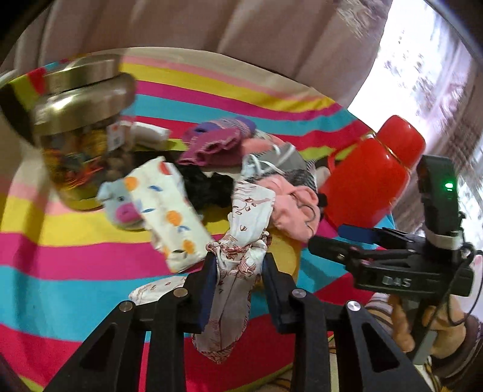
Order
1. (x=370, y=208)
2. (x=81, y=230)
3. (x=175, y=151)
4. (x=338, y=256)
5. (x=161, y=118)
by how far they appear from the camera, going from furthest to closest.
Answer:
(x=161, y=118) → (x=175, y=151) → (x=370, y=208) → (x=81, y=230) → (x=338, y=256)

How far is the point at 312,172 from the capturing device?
0.32m

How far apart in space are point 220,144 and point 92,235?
20.8 centimetres

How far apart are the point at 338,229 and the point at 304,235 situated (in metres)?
0.05

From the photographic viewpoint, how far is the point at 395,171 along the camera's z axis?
0.20 meters

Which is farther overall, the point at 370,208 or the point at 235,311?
the point at 370,208

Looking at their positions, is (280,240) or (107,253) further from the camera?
(280,240)

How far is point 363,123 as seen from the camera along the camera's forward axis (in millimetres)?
455

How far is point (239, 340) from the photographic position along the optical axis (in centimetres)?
15.0

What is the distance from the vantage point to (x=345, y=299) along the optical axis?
21.4cm

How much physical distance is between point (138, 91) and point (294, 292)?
0.46 m

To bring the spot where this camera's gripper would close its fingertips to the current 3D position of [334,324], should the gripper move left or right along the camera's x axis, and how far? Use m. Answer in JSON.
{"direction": "right", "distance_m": 0.042}

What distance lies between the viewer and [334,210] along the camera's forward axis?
0.29 m

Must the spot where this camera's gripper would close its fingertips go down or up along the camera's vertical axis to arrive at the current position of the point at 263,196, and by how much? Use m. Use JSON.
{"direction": "up", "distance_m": 0.043}

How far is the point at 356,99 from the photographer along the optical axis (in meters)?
0.57

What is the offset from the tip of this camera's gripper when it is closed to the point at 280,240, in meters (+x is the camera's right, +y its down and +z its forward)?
(0.054, 0.007, 0.095)

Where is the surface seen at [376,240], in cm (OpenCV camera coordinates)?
(16.5, 3.9, 17.5)

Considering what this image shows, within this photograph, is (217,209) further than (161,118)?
No

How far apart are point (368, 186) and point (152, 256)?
1.010 feet

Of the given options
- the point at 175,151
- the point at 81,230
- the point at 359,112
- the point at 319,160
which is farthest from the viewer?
the point at 359,112

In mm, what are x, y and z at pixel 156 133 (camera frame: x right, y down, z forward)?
(-137, -122, 270)

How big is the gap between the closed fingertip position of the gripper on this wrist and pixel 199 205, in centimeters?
9.1

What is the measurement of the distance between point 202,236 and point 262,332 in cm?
12.1

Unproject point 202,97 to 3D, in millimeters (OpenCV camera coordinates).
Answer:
(-92, -280, 407)

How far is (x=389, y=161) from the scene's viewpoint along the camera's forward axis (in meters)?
0.20

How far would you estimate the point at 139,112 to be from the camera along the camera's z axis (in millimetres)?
318

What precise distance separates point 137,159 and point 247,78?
393 millimetres
